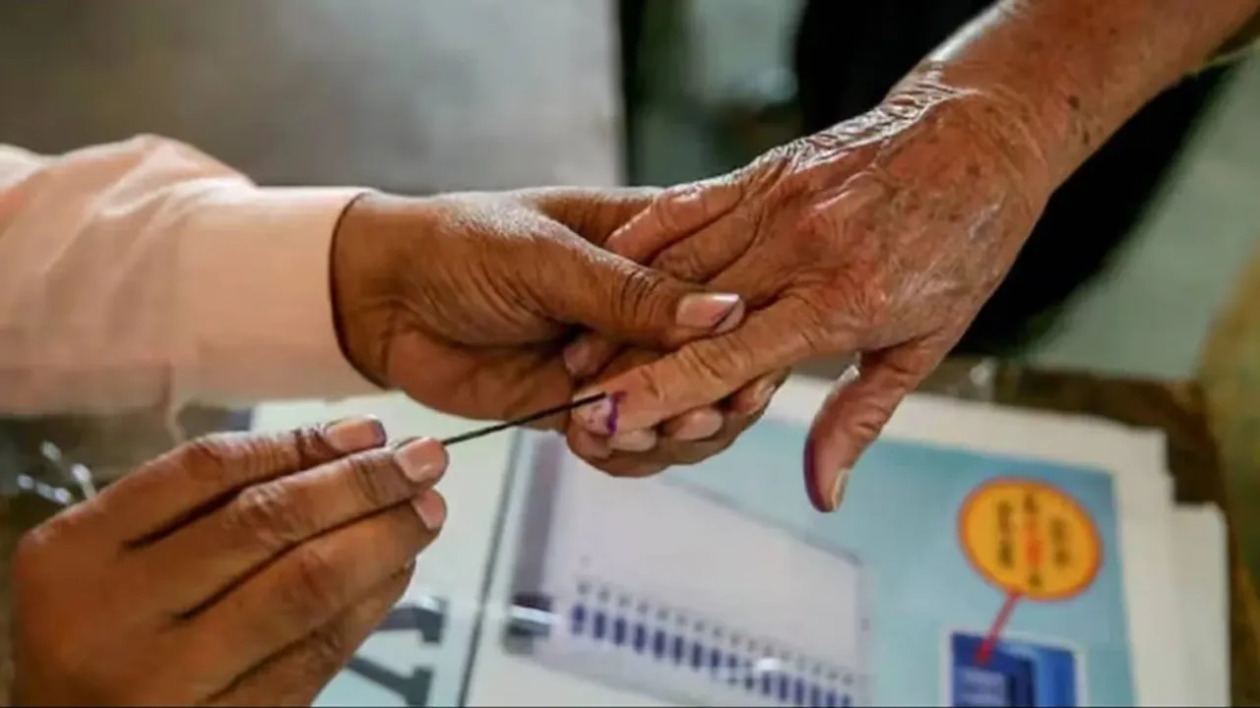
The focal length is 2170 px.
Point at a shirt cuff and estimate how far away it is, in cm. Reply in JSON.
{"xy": [262, 299], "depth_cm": 73.5}
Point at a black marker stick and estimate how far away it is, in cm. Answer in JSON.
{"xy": [525, 420], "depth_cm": 69.0}
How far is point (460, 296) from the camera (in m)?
0.707
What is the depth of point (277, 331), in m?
0.738
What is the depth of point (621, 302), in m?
0.671
